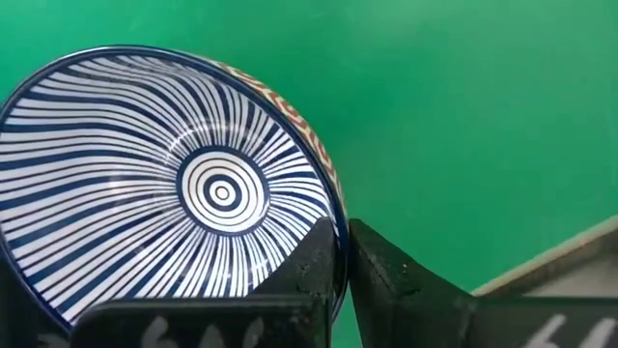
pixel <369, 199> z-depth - 8.1 in
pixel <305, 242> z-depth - 3.4 in
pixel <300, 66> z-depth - 6.5 in
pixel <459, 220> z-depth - 8.4 in
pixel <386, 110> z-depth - 7.0 in
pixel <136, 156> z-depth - 5.7 in
